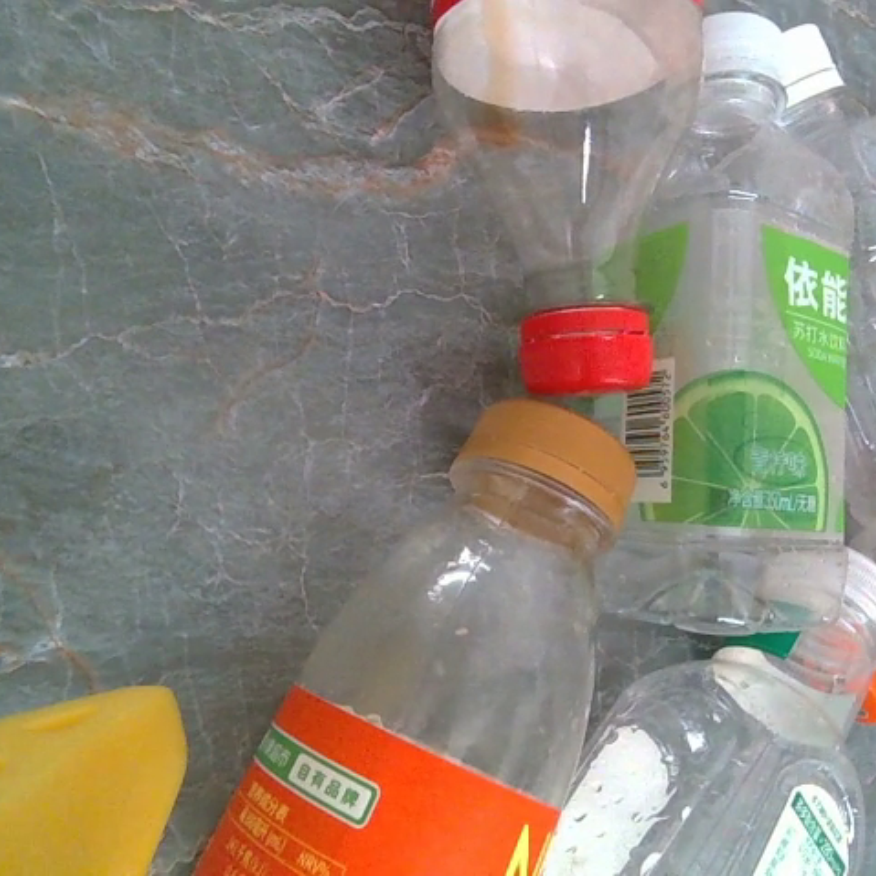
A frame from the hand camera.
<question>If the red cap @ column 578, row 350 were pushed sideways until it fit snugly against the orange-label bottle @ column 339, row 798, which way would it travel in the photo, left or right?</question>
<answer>left</answer>
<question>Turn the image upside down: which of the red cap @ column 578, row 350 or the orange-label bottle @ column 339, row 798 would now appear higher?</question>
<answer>the orange-label bottle</answer>
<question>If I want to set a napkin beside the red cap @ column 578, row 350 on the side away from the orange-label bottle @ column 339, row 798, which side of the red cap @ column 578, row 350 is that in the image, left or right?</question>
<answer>right</answer>
